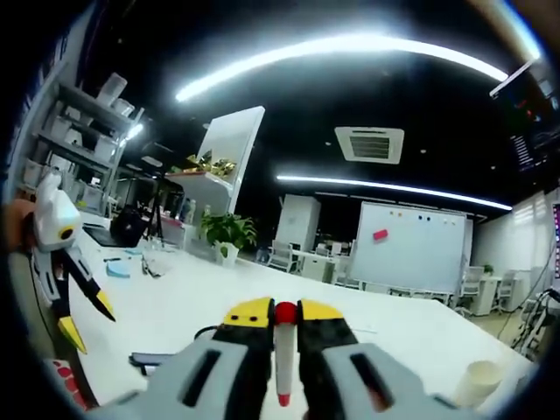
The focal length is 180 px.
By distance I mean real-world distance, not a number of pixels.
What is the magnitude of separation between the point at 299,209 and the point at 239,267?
15.715 ft

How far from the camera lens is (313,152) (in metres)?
3.411

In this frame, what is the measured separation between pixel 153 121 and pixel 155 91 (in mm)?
1083

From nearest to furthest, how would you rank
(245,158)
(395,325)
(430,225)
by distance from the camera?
1. (395,325)
2. (430,225)
3. (245,158)

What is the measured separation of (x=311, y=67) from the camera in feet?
5.064

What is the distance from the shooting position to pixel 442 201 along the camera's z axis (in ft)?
12.298

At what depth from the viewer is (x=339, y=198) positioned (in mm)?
5956

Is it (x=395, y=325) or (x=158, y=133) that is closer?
(x=395, y=325)

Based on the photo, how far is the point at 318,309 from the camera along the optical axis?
8.7 centimetres

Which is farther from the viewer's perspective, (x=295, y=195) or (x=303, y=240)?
(x=295, y=195)

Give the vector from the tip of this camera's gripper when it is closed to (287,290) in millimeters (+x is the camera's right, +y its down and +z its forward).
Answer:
(-15, 306, 662)

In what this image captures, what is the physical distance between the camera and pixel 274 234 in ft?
19.239

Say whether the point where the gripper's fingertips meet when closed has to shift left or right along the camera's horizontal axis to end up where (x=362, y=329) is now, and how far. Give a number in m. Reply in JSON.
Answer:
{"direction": "right", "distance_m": 0.209}

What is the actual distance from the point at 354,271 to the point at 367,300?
47.8 cm

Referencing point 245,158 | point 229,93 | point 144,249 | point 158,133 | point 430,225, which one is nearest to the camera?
point 144,249

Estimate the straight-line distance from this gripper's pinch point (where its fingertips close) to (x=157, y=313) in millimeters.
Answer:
369

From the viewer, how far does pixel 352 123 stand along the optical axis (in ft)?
7.545

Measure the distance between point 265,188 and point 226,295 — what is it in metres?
5.149

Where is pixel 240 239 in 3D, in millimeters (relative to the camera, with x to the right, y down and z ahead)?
(-277, 162, 1029)

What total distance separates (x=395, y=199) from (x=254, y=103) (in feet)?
14.766

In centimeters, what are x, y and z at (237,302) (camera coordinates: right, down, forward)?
(-15.8, 28.4, 50.9)

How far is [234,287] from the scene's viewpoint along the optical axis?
648 mm

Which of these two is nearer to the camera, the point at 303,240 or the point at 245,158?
the point at 245,158

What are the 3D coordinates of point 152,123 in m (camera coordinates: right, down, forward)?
(-3.082, -1.988, 2.979)

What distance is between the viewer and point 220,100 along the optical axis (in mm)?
2323

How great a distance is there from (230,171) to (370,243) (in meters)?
1.215

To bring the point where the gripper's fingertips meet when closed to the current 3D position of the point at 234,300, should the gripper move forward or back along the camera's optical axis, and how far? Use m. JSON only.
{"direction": "forward", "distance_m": 0.390}
